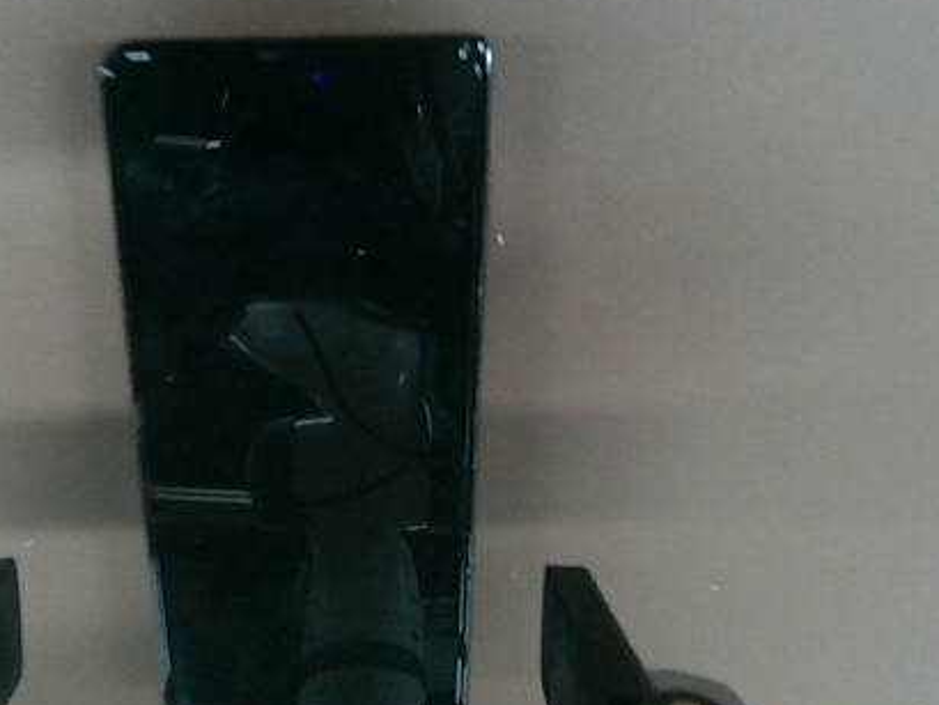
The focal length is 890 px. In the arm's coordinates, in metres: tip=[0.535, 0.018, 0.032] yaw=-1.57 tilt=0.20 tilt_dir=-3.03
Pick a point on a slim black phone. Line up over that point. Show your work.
Slim black phone: at (299, 180)
Going straight down, the gripper lands at: (292, 516)
Offset right in the picture ≈ 0.003 m
Offset up in the picture ≈ 0.072 m
Picture right, in the arm's axes = (cos(yaw), sin(yaw)) = (cos(-1.57), sin(-1.57)) = (0.001, -1.000)
Picture up, in the arm's axes = (-sin(yaw), cos(yaw)) = (1.000, 0.001)
Move = offset right × picture right + offset up × picture up = 0.003 × (0.001, -1.000) + 0.072 × (1.000, 0.001) = (0.072, -0.003) m
Target = tip + move = (0.535, 0.018) + (0.072, -0.003) = (0.607, 0.015) m
Distance to move = √(0.072² + (-0.003)²) = 0.072 m
Lined up before the move (within 0.02 m)? 0.072 ≥ 0.02, so no
